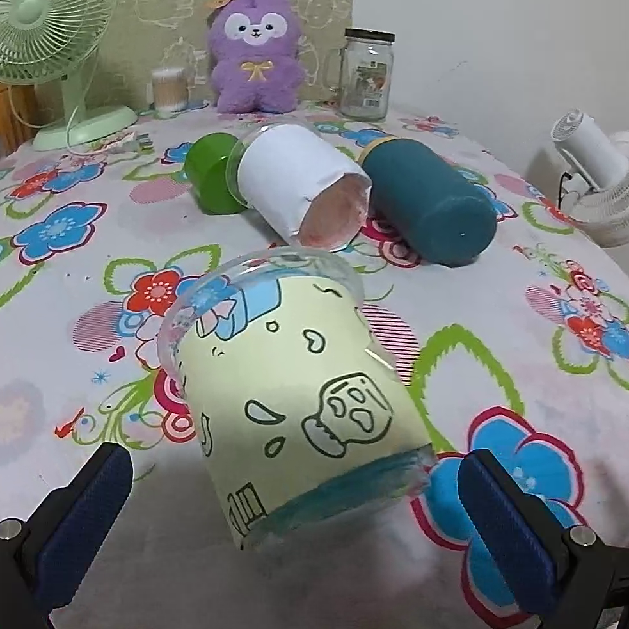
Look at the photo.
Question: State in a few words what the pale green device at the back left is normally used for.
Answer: Blowing air to cool people

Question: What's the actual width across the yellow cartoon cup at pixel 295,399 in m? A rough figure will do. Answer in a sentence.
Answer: The yellow cartoon cup at pixel 295,399 is approximately 0.06 metres in width.

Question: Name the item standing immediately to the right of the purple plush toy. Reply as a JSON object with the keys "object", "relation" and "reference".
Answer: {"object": "clear glass jar with a dark lid", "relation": "right of", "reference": "purple plush toy"}

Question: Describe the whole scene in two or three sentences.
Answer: A surface covered with a colourful floral cloth holds a pale yellow cup with black doodles, lying between the two gripper fingers in the foreground. Behind it lie a green cylindrical object, a white-wrapped cup and a dark teal cylinder. Further back are a pale green fan, a small container, a purple plush toy and a glass jar, with another white device off to the right.

